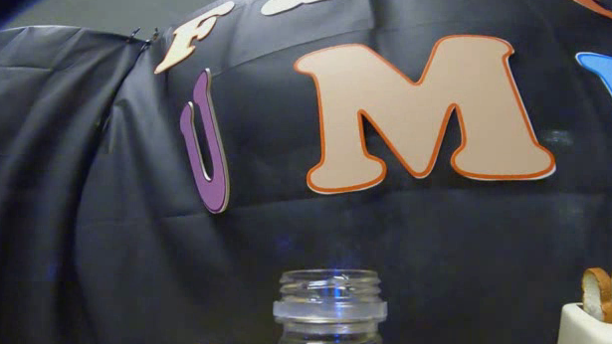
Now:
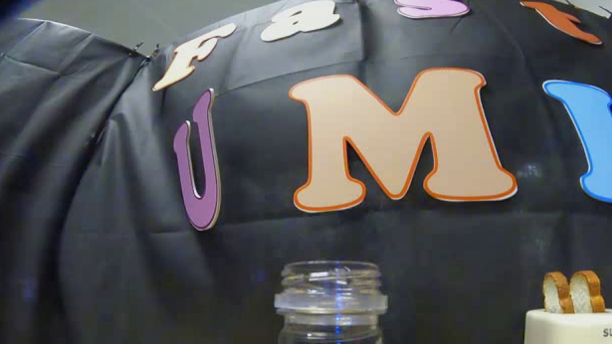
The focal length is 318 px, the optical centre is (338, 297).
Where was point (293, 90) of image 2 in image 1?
[299, 63]
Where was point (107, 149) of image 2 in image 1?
[114, 136]
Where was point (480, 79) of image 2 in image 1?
[507, 46]
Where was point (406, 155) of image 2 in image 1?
[430, 129]
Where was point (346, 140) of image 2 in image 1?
[362, 114]
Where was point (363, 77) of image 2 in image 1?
[376, 46]
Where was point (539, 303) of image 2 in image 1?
[578, 297]
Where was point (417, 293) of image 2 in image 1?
[445, 281]
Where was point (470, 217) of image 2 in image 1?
[503, 197]
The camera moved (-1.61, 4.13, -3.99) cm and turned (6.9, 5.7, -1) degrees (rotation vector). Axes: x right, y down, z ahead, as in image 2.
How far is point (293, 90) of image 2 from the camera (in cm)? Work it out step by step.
Same point in image 1: (299, 63)
Lens distortion: too large to triangulate
Depth by eye ≈ 57.8 cm
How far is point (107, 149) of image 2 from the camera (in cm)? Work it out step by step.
Same point in image 1: (114, 136)
Lens distortion: too large to triangulate
Depth by eye ≈ 79.0 cm
